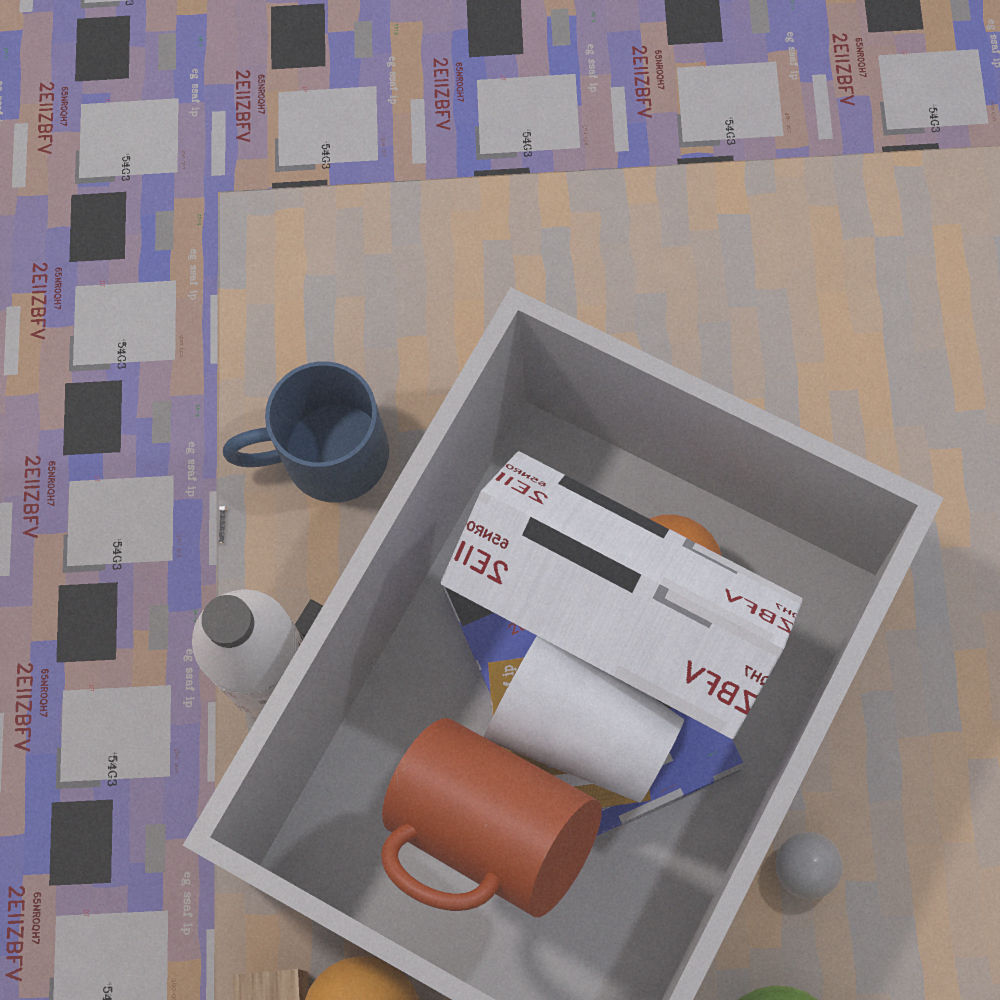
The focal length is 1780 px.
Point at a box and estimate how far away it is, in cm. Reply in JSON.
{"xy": [622, 592], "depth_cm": 103.8}
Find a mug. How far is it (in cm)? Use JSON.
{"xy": [320, 431], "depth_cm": 129.2}
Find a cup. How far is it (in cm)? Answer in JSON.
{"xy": [584, 722], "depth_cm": 105.2}
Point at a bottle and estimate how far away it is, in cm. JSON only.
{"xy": [245, 646], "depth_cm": 109.3}
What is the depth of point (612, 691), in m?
1.06
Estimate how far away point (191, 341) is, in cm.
231.7
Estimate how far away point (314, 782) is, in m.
1.22
